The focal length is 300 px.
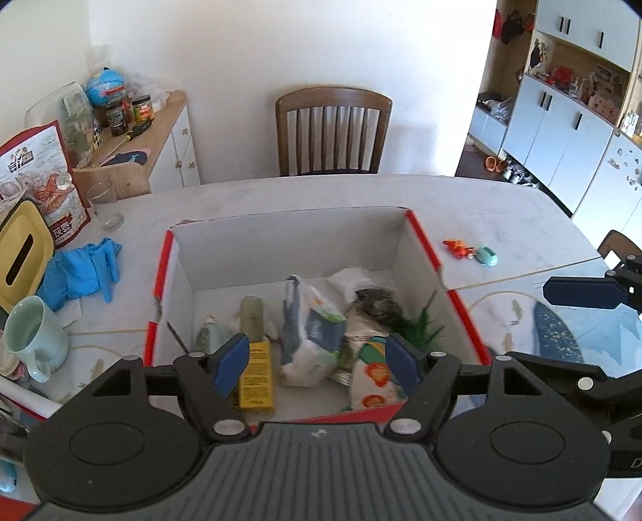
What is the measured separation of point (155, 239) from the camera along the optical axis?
444 millimetres

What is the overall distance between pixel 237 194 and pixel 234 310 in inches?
10.06

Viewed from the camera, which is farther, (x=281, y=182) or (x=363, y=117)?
(x=363, y=117)

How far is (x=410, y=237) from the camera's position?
1.113ft

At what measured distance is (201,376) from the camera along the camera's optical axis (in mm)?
87

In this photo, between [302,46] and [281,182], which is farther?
[302,46]

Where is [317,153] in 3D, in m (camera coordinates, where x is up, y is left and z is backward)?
(0.467, -0.002, -1.171)

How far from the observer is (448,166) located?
56.74 inches

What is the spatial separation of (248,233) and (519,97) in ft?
9.211

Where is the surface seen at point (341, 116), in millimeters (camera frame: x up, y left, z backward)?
(598, -95, -1087)

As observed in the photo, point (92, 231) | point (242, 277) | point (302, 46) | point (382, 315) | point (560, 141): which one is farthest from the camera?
point (560, 141)

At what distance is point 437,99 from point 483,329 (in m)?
1.194

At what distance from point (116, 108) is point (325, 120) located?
0.764m

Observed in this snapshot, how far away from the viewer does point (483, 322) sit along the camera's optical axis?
36.8 centimetres

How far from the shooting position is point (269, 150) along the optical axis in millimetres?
1178

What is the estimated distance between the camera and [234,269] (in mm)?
366

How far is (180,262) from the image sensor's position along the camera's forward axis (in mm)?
332

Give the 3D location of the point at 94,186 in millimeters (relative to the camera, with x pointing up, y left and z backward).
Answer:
(143, 397, -412)

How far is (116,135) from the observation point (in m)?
0.690

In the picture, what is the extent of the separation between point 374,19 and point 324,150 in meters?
0.596

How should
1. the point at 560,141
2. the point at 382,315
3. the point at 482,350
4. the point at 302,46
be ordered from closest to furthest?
the point at 482,350
the point at 382,315
the point at 302,46
the point at 560,141

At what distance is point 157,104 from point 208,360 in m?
1.032

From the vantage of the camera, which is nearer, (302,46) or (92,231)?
(92,231)
